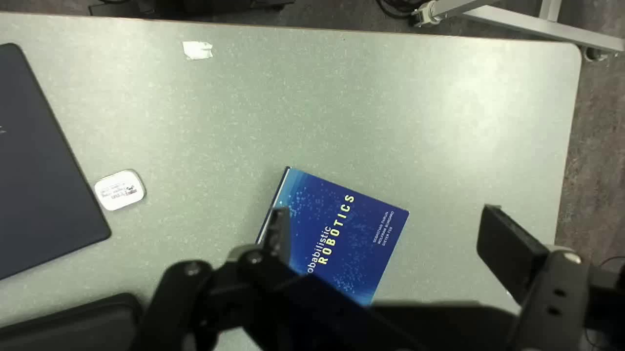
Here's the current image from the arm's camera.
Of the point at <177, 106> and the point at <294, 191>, the point at <294, 191> is higher.
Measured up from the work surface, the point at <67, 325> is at 0.054 m.
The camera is 0.582 m above the work surface.
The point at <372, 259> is 0.041 m above the work surface.
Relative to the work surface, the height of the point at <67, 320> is 0.049 m.
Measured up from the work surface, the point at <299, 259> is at 0.038 m.
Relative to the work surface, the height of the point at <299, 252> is 0.039 m.
